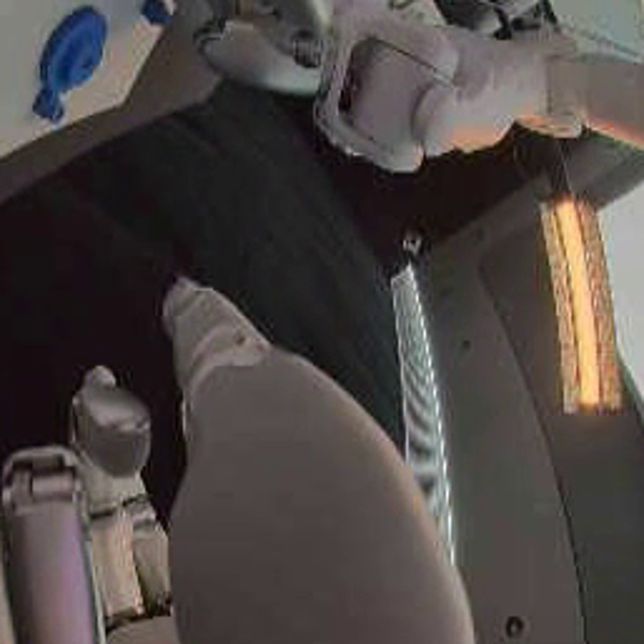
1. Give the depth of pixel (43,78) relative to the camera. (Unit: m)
It's about 0.174 m away.
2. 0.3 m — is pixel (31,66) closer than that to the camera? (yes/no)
yes
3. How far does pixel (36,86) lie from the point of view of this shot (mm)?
Somewhere near 177 mm.
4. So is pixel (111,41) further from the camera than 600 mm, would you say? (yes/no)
no
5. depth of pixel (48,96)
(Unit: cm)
I'd say 18.9 cm.
